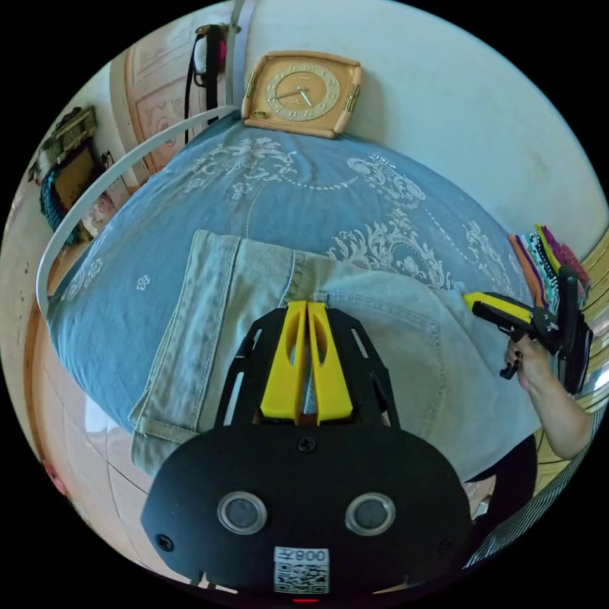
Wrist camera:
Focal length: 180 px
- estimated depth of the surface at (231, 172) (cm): 43
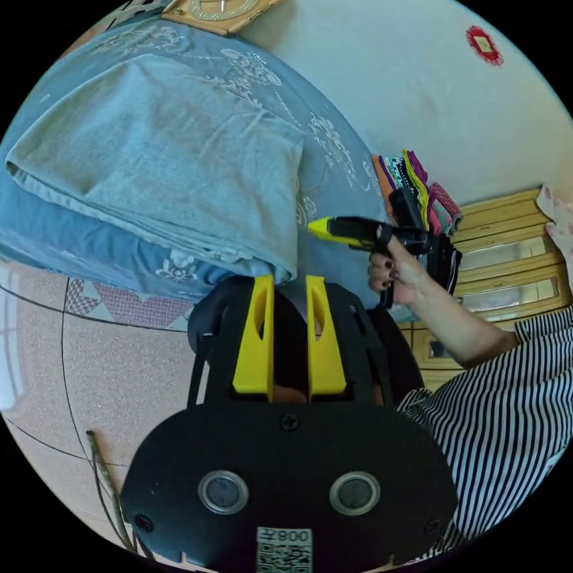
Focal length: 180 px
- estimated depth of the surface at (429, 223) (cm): 152
